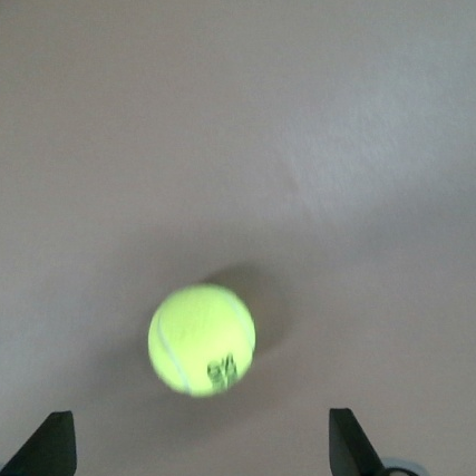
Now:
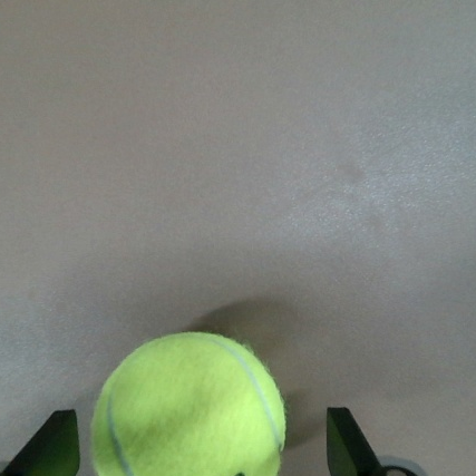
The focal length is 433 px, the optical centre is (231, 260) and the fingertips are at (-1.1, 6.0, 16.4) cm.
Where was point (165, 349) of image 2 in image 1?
[186, 296]
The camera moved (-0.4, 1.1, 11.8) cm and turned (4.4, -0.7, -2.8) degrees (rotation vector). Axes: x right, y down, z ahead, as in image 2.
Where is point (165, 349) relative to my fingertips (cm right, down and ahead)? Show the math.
Match in image 1: (186, 296)
Lens distortion: small
With the camera's turn undone = (186, 296) rotated by (-4.4, 0.7, 2.8) degrees = (188, 328)
Disparity in x = 188 - 165 = 23 px
Pixels from centre = 188 - 231 = -43 px
Depth = (focal length * move right - pixels from centre * move ahead) / disparity = (433 * (-0.4) - (-43) * 11.8) / 23 = (-173.2 - (-507.4)) / 23 = 334.2 / 23 = 14.5 cm
Right of the camera = (x - centre x) * depth / focal length = (165 - 231) * 14.5 / 433 = -2.2 cm
Down from the camera = (y - centre y) * depth / focal length = (349 - 260) * 14.5 / 433 = 3.0 cm
From the fingertips = (right, down, depth) - fingertips = (-2.2, 3.0, 14.5) - (-1.1, 6.0, 16.4) = (-1.1, -3.0, -1.9) cm
Between the fingers? no
